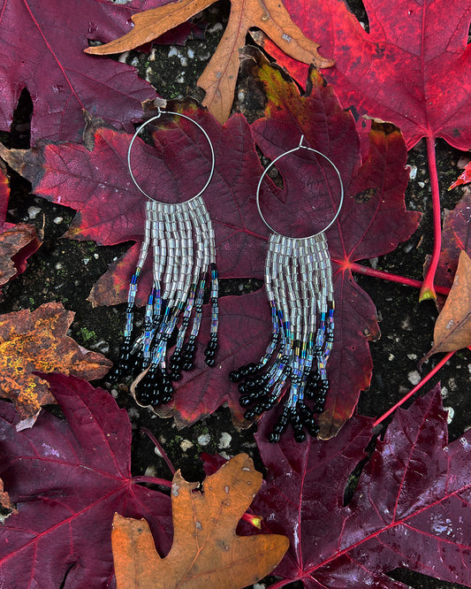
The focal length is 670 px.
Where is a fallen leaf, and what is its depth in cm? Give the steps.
Pixel: (353, 223)
Edge pixels: (311, 74), (351, 414)
Span in pixels = √((351 - 311)² + (414 - 74)²) = 342 px
True span ≈ 10.5 cm
Depth = focal length · true span / span in pixels = 670 · 10.5 / 342 = 20.6 cm
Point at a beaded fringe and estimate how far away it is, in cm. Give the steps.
Pixel: (171, 299)
Edge pixels: (152, 403), (191, 200)
Span in pixels = √((191 - 152)² + (403 - 200)²) = 207 px
True span ≈ 6.7 cm
Depth = focal length · true span / span in pixels = 670 · 6.7 / 207 = 21.7 cm
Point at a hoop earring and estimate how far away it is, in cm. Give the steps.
Pixel: (295, 326)
Edge pixels: (277, 440), (303, 135)
Span in pixels = √((303 - 277)² + (440 - 135)²) = 306 px
True span ≈ 9.7 cm
Depth = focal length · true span / span in pixels = 670 · 9.7 / 306 = 21.2 cm
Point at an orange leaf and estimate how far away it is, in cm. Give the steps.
Pixel: (200, 537)
Edge pixels: (115, 570), (258, 489)
Span in pixels = √((258 - 115)² + (570 - 489)²) = 164 px
True span ≈ 4.7 cm
Depth = focal length · true span / span in pixels = 670 · 4.7 / 164 = 19.2 cm
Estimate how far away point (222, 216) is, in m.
0.215
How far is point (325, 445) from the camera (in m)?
0.207
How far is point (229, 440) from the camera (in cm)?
22.1
